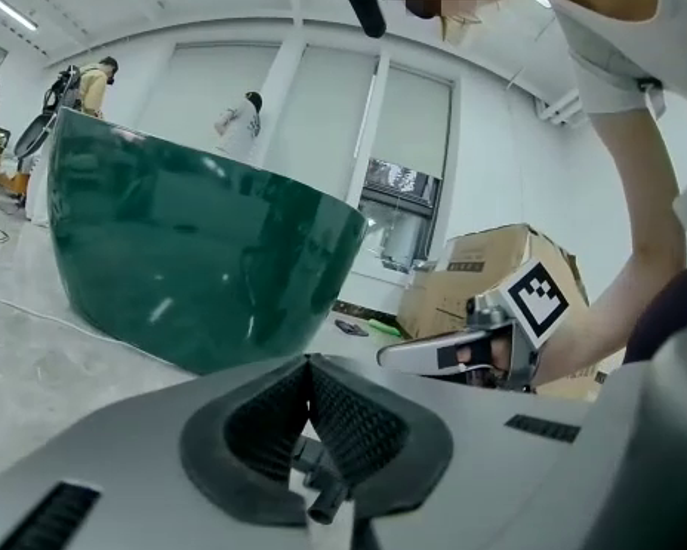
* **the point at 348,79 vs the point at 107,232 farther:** the point at 348,79
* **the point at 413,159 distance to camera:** 197 cm
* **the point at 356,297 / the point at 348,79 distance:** 217 cm
